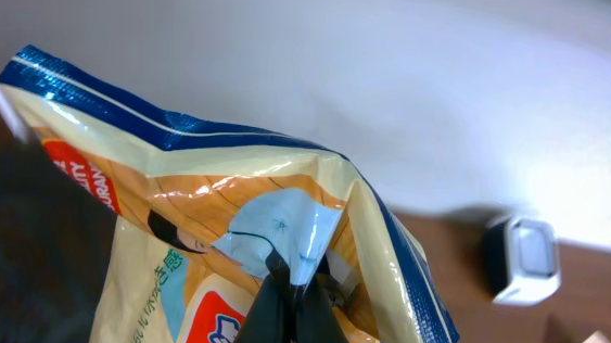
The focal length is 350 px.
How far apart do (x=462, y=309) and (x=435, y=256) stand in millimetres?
89

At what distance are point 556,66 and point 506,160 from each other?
169mm

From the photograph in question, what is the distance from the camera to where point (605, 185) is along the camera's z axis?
57.0cm

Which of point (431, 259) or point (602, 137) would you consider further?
point (431, 259)

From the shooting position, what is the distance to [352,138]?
49.3 centimetres

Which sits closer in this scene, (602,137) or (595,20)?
(595,20)

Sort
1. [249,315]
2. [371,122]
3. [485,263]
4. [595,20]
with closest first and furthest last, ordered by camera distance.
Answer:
1. [249,315]
2. [595,20]
3. [371,122]
4. [485,263]

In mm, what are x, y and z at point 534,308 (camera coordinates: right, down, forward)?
(387, 232, 607)

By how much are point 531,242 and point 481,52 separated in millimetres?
361

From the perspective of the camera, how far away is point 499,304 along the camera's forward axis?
0.59 metres

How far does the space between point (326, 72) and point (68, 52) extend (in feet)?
0.96

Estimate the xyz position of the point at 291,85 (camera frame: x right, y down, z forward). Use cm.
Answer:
(-1.7, -10.3, 41.8)

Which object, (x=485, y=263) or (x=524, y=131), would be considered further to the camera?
(x=485, y=263)

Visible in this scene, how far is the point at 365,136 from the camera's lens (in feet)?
1.60

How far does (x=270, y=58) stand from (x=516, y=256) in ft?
1.59

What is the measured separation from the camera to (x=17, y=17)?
1.154 ft

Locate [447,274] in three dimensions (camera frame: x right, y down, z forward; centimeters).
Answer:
(23.6, 17.1, 59.5)

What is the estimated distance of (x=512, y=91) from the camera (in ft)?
1.37

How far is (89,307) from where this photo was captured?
0.38m

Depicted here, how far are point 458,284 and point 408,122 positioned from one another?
304 millimetres

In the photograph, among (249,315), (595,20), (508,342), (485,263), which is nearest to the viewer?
(249,315)

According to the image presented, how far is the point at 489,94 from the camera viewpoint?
423 millimetres

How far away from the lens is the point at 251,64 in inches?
15.51
